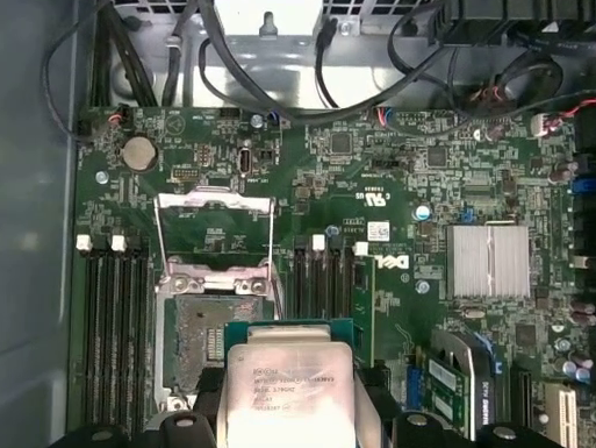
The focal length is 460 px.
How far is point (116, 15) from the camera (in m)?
0.29
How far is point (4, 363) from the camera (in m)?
0.21
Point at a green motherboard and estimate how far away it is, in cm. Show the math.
Location: (372, 206)
Opposite edges: (73, 269), (573, 269)
Size in pixels = 573 - 73 = 500 px
Actual size ≈ 29.9 cm
Distance from the camera = focal length * actual size / size in pixels = 460 * 29.9 / 500 = 27.5 cm
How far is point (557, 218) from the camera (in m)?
0.28
